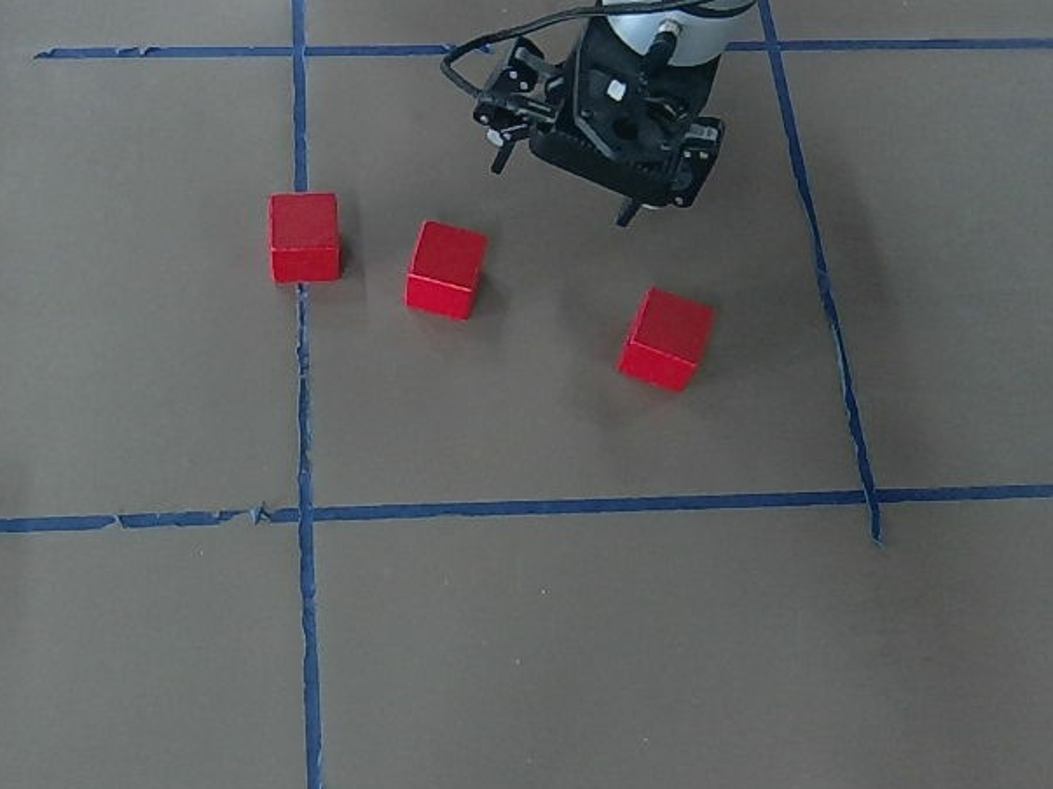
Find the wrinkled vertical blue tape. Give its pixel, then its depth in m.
(784, 109), 0.995 m
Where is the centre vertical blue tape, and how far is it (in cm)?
(315, 740), 77.6 cm
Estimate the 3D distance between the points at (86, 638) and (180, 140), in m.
0.40
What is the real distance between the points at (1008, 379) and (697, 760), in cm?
38.0
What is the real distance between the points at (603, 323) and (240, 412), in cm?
27.9
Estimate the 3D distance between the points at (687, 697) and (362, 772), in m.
0.22
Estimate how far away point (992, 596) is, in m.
0.84
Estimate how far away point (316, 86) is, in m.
0.98
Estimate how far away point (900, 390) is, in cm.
89.1
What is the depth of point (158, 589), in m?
0.81
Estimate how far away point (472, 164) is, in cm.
95.9
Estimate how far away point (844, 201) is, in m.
0.96
